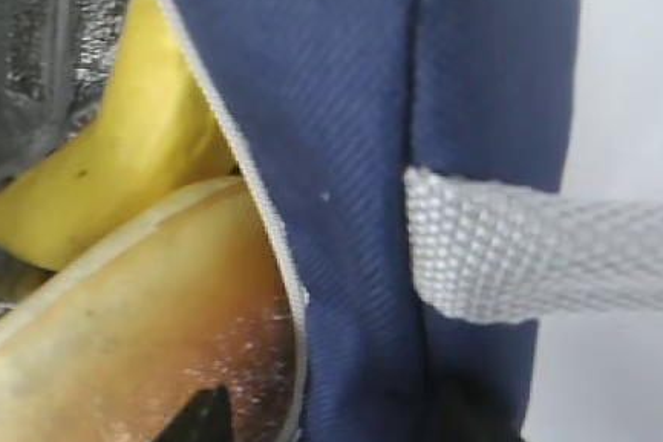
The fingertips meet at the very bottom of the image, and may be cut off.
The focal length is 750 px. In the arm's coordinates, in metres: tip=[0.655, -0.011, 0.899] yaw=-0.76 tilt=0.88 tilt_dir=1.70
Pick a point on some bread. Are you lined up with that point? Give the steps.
Bread: at (9, 441)
Going straight down, the gripper lands at: (621, 393)
Gap right in the picture ≈ -0.070 m
Gap up in the picture ≈ -0.005 m
Picture right, in the arm's axes = (cos(yaw), sin(yaw)) = (cos(-0.76), sin(-0.76)) = (0.725, -0.689)
Picture up, in the arm's axes = (-sin(yaw), cos(yaw)) = (0.689, 0.725)
Move = gap right · picture right + gap up · picture up = -0.070 · (0.725, -0.689) + (-0.005) · (0.689, 0.725) = (-0.054, 0.045) m
New position = tip + move = (0.655, -0.011) + (-0.054, 0.045) = (0.601, 0.034) m
Distance to move = √((-0.054)² + 0.045²) = 0.070 m
Lined up (within 0.02 m)? 0.070 ≥ 0.02, so no
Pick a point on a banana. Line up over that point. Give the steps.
Banana: at (153, 139)
Going straight down, the gripper lands at: (621, 393)
Gap right in the picture ≈ -0.073 m
Gap up in the picture ≈ 0.066 m
Picture right, in the arm's axes = (cos(yaw), sin(yaw)) = (cos(-0.76), sin(-0.76)) = (0.725, -0.689)
Picture up, in the arm's axes = (-sin(yaw), cos(yaw)) = (0.689, 0.725)
Move = gap right · picture right + gap up · picture up = -0.073 · (0.725, -0.689) + 0.066 · (0.689, 0.725) = (-0.007, 0.098) m
New position = tip + move = (0.655, -0.011) + (-0.007, 0.098) = (0.648, 0.087) m
Distance to move = √((-0.007)² + 0.098²) = 0.098 m
Lined up before moving (within 0.02 m)? 0.098 ≥ 0.02, so no
